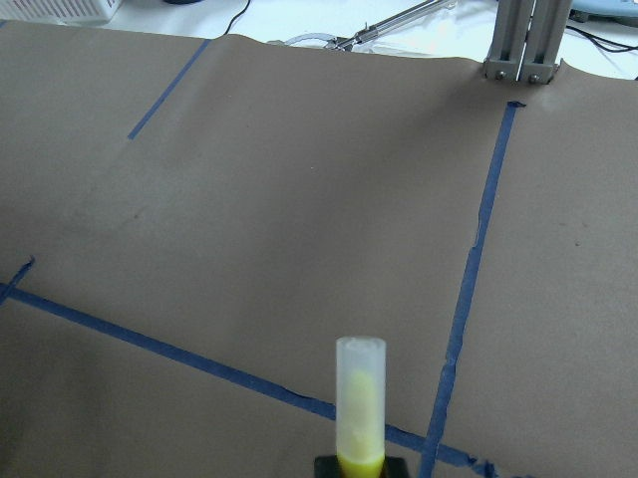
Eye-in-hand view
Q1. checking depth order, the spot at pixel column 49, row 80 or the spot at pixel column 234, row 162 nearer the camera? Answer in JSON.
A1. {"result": "spot at pixel column 234, row 162"}

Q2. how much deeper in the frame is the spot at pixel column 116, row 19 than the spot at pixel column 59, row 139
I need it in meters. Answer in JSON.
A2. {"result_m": 0.353}

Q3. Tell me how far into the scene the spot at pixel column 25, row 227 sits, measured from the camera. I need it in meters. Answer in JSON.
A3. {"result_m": 0.476}

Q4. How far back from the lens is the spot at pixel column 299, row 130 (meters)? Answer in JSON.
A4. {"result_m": 0.495}

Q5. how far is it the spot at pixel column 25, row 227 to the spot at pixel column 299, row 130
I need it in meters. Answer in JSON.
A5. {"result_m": 0.302}

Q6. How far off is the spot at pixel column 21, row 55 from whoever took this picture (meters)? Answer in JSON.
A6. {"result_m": 0.682}

